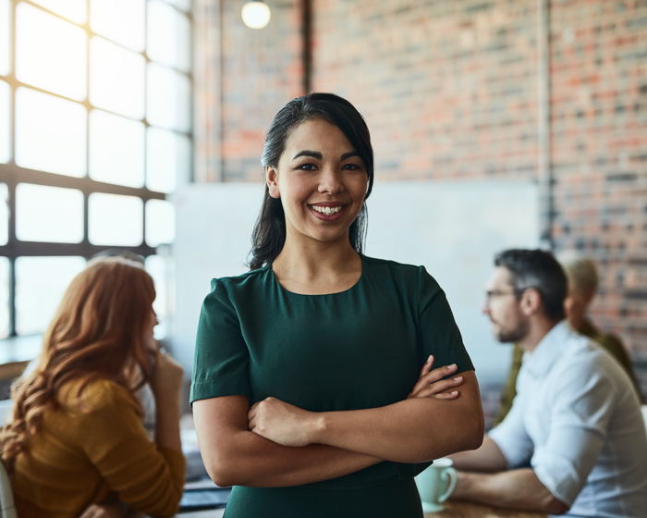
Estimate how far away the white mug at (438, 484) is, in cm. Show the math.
Opposite edges: (436, 459), (436, 512)
Actual size ≈ 12.8 cm
Apparent size = 512 - 459 = 53 px
Focal length ≈ 550 px
Distance from the camera = focal length × actual size / apparent size = 550 × 12.8 / 53 = 132.8 cm
